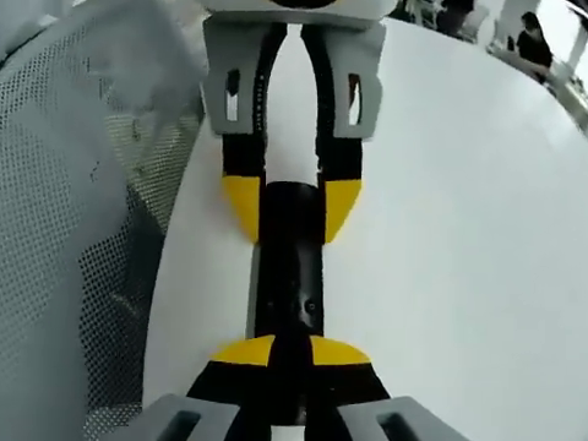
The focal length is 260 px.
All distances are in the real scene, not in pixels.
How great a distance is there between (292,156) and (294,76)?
14.3cm

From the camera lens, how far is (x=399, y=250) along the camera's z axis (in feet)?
0.561

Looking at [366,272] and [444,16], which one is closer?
[366,272]

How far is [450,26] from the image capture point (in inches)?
52.08

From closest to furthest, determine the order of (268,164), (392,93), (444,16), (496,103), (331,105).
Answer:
(331,105) → (268,164) → (392,93) → (496,103) → (444,16)

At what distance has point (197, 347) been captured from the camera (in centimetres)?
13.1

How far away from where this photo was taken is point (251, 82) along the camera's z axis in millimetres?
115

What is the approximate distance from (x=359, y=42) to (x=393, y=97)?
0.208m

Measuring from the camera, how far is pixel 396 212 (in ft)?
0.615

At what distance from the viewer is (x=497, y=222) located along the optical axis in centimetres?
19.0

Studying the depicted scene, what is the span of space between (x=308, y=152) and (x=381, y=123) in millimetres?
96

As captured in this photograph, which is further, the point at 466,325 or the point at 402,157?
the point at 402,157

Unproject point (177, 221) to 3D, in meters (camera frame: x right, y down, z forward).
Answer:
(-0.083, 0.001, 0.171)

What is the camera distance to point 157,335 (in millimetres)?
131

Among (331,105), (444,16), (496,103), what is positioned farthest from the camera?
(444,16)

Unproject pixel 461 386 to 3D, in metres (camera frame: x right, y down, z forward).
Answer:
(0.114, 0.114, 0.121)

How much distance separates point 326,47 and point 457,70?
472mm

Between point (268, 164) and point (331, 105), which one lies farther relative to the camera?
point (268, 164)

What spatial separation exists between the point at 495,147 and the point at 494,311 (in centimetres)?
22.2

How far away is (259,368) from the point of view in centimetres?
7.8

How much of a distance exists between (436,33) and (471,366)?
0.854m

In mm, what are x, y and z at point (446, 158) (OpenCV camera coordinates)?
(156, -61, 226)

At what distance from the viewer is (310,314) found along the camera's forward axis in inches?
5.41
